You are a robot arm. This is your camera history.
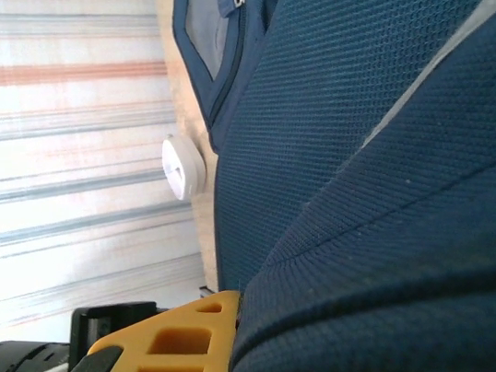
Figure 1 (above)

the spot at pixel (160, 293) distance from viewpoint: 28.8 inches.
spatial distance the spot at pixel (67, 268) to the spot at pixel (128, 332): 27.4 inches.
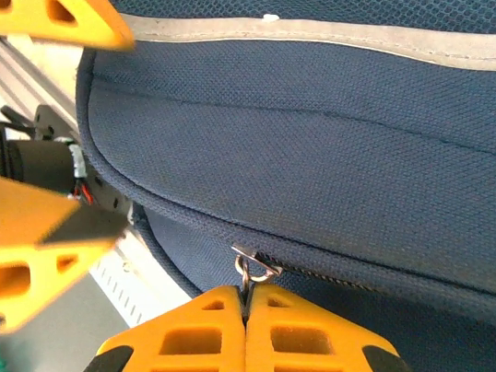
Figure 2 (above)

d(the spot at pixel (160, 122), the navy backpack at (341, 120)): 2.3 inches.
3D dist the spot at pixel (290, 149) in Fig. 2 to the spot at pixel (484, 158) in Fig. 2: 2.0 inches.
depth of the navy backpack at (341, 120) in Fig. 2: 4.1 inches.
